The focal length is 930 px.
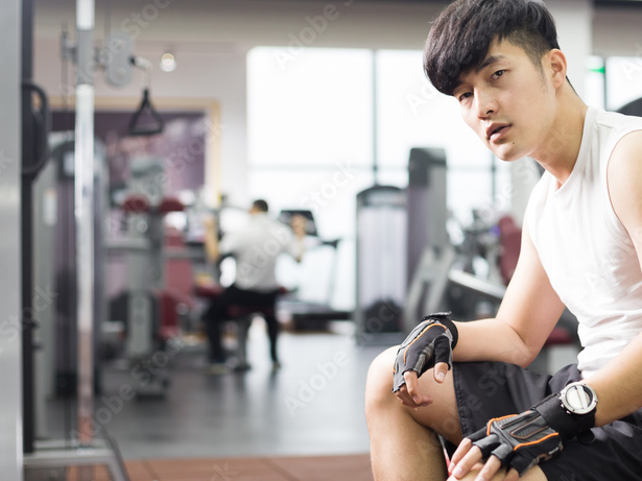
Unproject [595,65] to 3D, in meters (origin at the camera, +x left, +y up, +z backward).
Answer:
(-3.05, 1.95, -10.08)

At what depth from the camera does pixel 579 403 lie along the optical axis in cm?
118

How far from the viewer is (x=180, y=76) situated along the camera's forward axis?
10.8 m

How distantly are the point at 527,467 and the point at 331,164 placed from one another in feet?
32.3

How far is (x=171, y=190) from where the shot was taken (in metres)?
11.0

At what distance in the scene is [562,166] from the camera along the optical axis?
4.58 ft

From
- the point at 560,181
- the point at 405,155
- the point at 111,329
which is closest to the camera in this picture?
the point at 560,181

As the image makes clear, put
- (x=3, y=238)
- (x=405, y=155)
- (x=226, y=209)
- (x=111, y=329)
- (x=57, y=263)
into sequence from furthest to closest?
(x=405, y=155)
(x=226, y=209)
(x=111, y=329)
(x=57, y=263)
(x=3, y=238)

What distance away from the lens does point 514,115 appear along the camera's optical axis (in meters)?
1.32

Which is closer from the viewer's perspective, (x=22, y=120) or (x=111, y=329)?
(x=22, y=120)

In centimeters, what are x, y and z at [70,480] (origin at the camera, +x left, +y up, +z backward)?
(83, -79, -317)

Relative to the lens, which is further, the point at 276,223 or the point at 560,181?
the point at 276,223

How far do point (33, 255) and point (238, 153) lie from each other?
7741mm

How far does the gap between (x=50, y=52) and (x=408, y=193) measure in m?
4.57

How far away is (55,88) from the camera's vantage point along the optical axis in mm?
10151

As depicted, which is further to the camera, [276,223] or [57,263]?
[276,223]

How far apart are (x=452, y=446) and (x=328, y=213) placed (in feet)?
32.3

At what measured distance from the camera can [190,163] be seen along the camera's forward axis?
35.9 ft

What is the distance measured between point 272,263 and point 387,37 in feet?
8.66

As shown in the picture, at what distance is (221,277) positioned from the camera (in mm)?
10342

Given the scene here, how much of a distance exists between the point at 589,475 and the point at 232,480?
2.38 meters

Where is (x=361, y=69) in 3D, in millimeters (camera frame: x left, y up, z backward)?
(-474, 1989, -10718)

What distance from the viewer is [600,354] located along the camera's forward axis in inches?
53.5
